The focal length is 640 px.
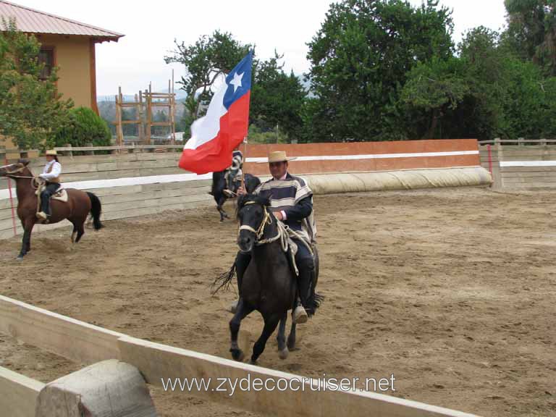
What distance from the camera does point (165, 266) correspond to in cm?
1082

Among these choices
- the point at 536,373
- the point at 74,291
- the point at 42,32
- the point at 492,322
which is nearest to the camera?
the point at 536,373

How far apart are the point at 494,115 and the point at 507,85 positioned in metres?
2.01

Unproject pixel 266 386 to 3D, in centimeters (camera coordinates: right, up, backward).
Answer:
(-5, -79, -286)

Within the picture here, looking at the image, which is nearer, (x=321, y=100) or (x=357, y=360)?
(x=357, y=360)

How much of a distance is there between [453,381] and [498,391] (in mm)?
401

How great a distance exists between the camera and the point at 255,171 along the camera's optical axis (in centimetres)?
2014

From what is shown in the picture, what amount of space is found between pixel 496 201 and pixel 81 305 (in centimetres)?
1468

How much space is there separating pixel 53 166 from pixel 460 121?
2626 centimetres

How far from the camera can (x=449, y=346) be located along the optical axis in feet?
21.5

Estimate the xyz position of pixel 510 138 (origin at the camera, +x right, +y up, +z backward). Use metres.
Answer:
(12.83, 3.86, -35.66)

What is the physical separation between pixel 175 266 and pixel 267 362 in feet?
16.3

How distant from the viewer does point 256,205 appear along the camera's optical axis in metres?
5.62

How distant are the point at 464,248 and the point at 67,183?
917cm

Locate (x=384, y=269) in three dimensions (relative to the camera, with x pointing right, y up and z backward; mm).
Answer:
(1719, -992, -10453)

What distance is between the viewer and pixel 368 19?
1380 inches

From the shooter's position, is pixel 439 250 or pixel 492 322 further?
pixel 439 250

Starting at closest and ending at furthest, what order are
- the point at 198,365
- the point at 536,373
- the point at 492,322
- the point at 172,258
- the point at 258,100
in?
the point at 198,365 → the point at 536,373 → the point at 492,322 → the point at 172,258 → the point at 258,100

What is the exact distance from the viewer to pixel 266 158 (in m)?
20.6

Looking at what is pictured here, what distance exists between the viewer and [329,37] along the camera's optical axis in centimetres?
3528

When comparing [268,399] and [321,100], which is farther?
[321,100]

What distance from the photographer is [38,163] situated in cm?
1452

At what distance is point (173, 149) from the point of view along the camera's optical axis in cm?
2362
